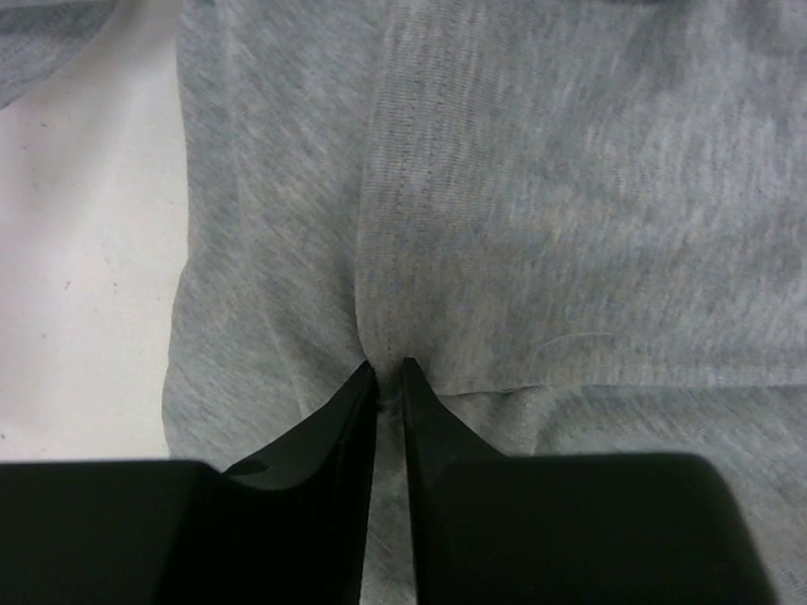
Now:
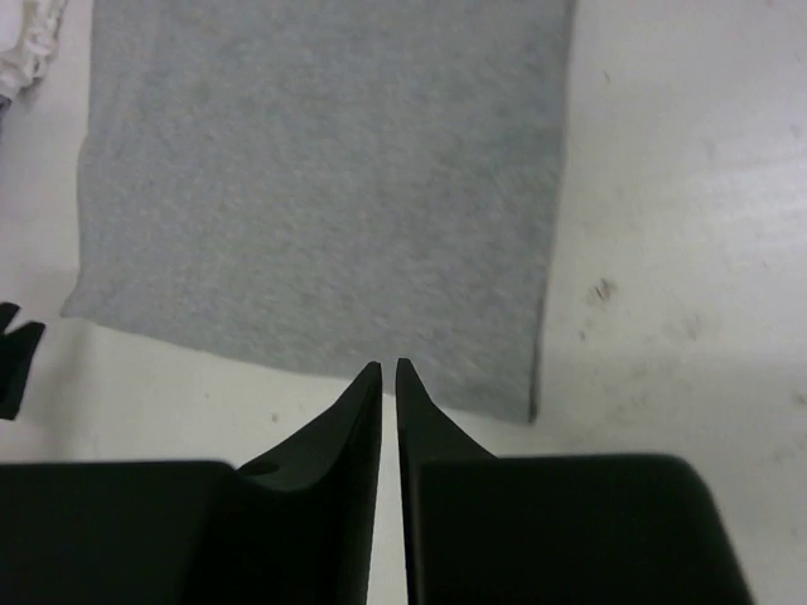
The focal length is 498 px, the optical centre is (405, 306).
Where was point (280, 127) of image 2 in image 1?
out of view
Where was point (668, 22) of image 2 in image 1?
out of view
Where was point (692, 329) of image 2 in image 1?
out of view
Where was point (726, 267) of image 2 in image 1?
out of view
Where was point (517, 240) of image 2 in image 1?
out of view
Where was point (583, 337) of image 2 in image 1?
out of view
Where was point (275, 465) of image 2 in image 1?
on the gripper
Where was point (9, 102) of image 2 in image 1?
out of view
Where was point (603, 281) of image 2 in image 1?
out of view
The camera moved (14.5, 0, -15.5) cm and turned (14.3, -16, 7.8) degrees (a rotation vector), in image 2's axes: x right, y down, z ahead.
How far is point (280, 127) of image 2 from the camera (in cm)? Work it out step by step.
Match in image 1: out of view, so can't triangulate
Estimated depth ≈ 28.7 cm
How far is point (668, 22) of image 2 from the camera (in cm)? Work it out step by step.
Match in image 1: out of view, so can't triangulate
Estimated depth ≈ 16.9 cm
